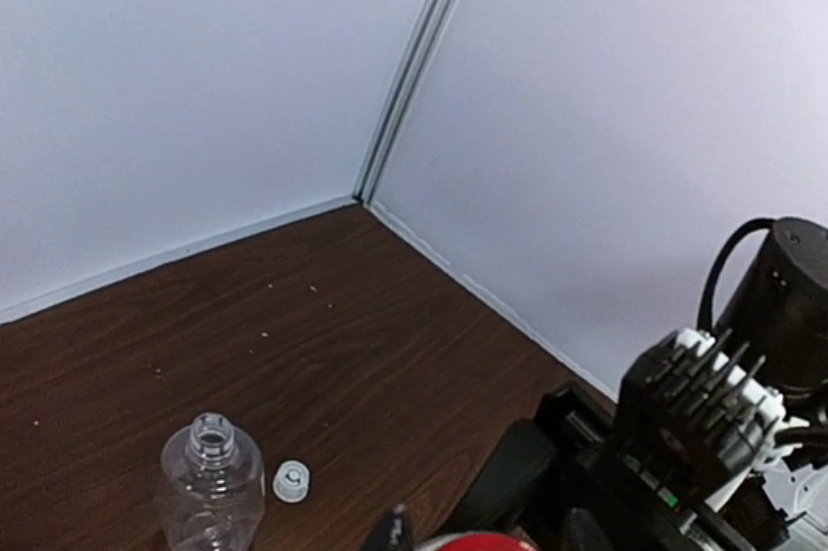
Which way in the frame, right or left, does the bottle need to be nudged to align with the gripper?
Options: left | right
right
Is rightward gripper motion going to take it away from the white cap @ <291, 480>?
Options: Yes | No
Yes
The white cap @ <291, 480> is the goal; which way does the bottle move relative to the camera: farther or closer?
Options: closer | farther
farther
